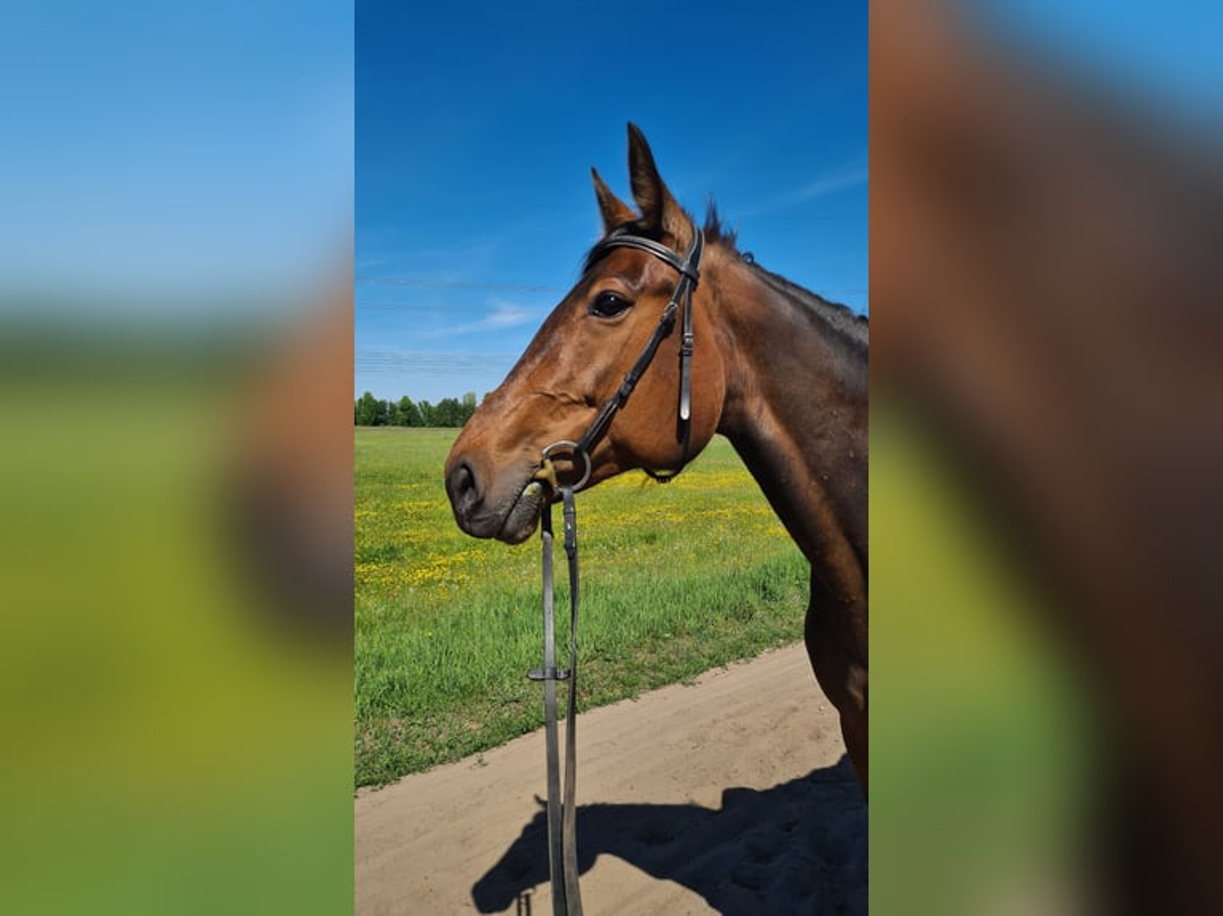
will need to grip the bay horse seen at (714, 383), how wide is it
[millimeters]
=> 613 millimeters.
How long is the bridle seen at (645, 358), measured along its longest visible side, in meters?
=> 0.463 meters.
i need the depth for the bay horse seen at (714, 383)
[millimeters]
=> 1310 millimeters.
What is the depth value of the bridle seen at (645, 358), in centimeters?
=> 131.2 centimeters.
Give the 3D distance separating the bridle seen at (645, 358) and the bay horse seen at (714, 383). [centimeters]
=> 11.8 centimeters.
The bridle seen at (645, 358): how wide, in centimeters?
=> 23.8 centimeters.
